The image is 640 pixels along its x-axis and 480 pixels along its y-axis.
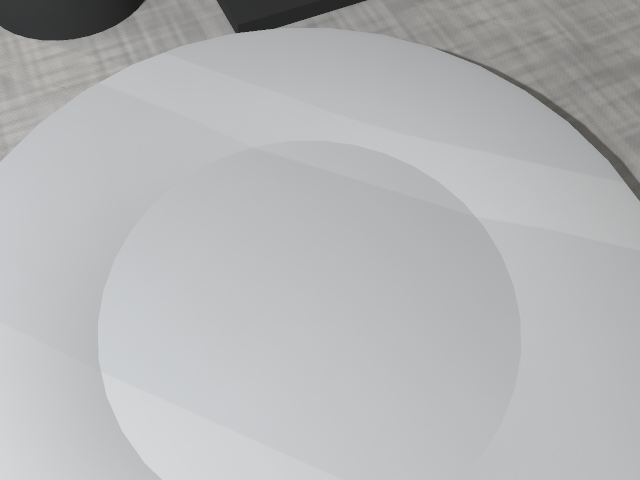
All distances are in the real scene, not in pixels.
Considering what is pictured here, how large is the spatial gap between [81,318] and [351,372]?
0.09 metres

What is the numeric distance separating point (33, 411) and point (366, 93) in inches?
6.29

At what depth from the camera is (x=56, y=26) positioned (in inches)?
10.04

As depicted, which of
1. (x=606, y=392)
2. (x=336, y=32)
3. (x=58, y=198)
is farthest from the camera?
(x=336, y=32)

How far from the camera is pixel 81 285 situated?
19.7cm

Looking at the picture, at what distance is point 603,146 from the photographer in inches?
9.47

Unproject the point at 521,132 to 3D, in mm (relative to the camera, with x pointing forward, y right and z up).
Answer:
(227, 76, 40)

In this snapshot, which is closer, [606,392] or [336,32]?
[606,392]

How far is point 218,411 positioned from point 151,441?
0.02 m

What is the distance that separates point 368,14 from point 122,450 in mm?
208

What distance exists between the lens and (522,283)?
0.20 meters

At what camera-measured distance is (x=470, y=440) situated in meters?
0.18

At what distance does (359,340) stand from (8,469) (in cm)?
10.6

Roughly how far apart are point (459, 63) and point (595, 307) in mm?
109

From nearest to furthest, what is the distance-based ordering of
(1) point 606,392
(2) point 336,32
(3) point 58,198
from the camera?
(1) point 606,392
(3) point 58,198
(2) point 336,32

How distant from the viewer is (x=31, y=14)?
24.9cm

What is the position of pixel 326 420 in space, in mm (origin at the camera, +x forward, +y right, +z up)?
(180, 2, -54)

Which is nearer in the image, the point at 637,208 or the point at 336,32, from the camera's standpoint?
the point at 637,208

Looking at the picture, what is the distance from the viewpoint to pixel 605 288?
0.20 meters

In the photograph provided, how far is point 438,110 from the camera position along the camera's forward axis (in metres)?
0.23

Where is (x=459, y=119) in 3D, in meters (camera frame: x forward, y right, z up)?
(0.231, 0.053, 0.046)

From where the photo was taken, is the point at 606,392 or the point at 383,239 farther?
the point at 383,239

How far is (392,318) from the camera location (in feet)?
0.65
